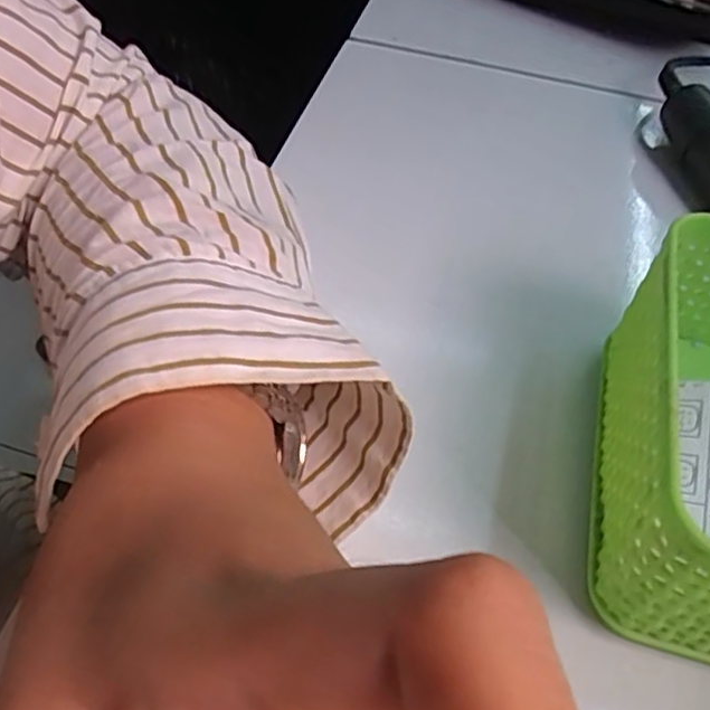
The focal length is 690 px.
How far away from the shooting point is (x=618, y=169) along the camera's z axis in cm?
41.6

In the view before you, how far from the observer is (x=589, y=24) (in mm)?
458

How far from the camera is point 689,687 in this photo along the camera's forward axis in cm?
19.7

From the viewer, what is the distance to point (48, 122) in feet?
0.838

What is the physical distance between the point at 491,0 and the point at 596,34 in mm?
72

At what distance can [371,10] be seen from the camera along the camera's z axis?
53.8 centimetres

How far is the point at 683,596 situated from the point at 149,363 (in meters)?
0.147

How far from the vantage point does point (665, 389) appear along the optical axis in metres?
0.192

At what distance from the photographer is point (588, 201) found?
44.4 cm

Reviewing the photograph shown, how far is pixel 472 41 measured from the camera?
0.508m

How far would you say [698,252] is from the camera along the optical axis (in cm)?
24.7

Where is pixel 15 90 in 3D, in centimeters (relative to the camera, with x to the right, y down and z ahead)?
(-11.5, -8.8, 24.2)

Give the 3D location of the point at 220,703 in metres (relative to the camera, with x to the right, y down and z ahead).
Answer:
(-0.017, 0.044, 0.083)

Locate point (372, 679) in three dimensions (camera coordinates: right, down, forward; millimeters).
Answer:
(2, 35, 70)
